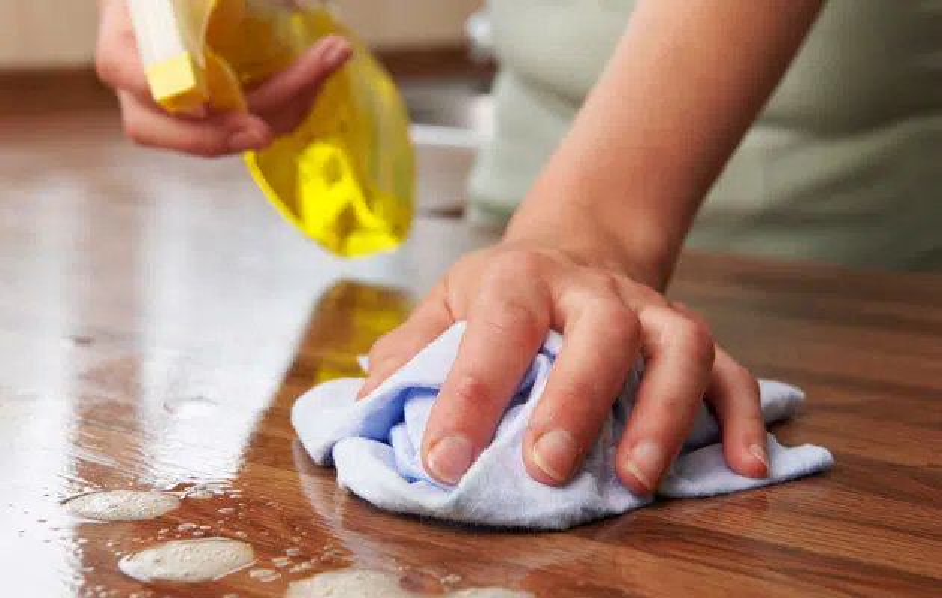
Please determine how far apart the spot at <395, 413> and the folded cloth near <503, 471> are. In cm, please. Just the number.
7.1

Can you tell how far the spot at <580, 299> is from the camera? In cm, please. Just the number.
70.9

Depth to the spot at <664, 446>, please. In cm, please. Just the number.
67.9

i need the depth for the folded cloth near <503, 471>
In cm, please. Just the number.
65.6

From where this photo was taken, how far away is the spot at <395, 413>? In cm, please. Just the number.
71.2

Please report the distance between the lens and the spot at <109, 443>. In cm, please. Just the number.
73.8

